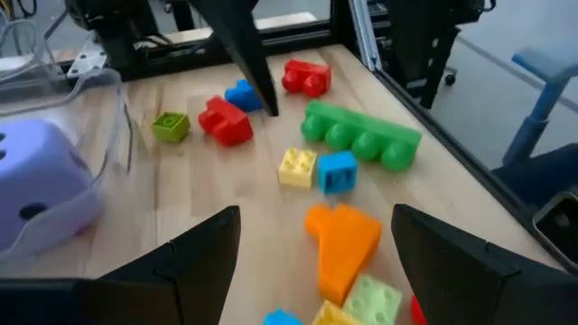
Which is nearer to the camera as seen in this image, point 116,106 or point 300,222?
point 300,222

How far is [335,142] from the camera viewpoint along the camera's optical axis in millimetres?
313

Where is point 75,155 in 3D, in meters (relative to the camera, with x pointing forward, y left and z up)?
(0.249, 0.186, 0.008)

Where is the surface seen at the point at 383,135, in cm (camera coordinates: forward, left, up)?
(29.3, -9.2, 3.0)

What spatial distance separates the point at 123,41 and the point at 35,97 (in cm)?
15.6

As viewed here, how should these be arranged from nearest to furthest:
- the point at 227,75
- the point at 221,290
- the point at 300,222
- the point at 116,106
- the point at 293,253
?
1. the point at 221,290
2. the point at 293,253
3. the point at 300,222
4. the point at 116,106
5. the point at 227,75

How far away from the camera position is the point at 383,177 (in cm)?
29.2

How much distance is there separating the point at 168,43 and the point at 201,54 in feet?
0.248

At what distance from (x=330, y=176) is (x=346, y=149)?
6.1cm

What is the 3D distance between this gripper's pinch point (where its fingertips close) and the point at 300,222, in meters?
0.154

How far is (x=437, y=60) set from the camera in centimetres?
58.5

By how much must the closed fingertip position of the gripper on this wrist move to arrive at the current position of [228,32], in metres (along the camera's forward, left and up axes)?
(0.009, 0.036, 0.073)

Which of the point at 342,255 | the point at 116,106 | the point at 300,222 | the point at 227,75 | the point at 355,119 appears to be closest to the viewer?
the point at 342,255

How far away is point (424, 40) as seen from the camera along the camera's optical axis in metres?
0.148

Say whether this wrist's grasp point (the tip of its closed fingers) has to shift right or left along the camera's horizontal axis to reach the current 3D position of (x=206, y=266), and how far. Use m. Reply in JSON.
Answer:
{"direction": "left", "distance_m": 0.032}

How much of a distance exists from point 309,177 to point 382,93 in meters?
0.196

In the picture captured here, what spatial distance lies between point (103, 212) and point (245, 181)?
0.454 feet

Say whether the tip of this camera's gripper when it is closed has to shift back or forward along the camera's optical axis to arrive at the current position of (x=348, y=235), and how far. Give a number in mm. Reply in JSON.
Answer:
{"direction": "forward", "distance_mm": 105}

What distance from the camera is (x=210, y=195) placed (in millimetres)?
288

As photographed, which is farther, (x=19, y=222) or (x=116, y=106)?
(x=116, y=106)

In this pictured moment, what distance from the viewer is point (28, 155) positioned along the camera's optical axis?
214mm

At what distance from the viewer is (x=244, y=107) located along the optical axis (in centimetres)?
38.0

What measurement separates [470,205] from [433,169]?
0.050 metres

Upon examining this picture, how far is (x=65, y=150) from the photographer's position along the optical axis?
0.239 m

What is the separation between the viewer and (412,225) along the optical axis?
3.54 inches

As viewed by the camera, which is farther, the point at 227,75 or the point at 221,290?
the point at 227,75

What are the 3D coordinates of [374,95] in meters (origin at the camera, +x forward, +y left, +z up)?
(0.398, -0.113, 0.096)
